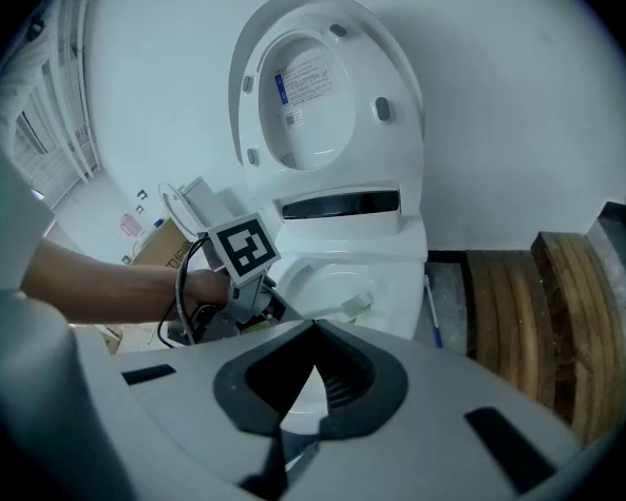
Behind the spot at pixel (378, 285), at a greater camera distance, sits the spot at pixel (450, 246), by 144 mm.
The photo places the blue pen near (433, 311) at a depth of 525 mm.
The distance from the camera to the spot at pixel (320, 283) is 527 mm.
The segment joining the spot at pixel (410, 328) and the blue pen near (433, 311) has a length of 434 mm.
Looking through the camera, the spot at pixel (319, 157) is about 356 mm away.
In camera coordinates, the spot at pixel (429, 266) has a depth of 655 mm.
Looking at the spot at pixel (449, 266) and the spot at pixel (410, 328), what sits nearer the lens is the spot at pixel (410, 328).
